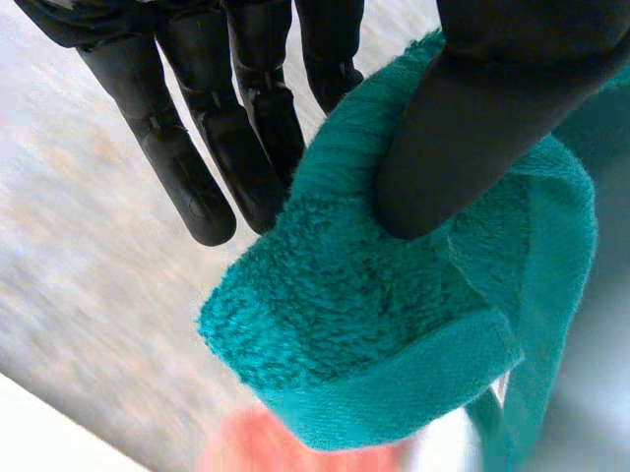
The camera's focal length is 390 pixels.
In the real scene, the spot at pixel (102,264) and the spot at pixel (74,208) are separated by 8.6 cm, point to point.
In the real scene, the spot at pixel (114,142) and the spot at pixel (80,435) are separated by 40.6 cm, point to point.
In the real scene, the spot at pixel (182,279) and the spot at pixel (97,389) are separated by 19.5 cm, point to point.
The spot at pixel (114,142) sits 54.8 cm from the camera.
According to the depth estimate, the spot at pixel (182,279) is 56.9 cm from the camera.
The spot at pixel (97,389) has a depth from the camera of 54.7 cm.
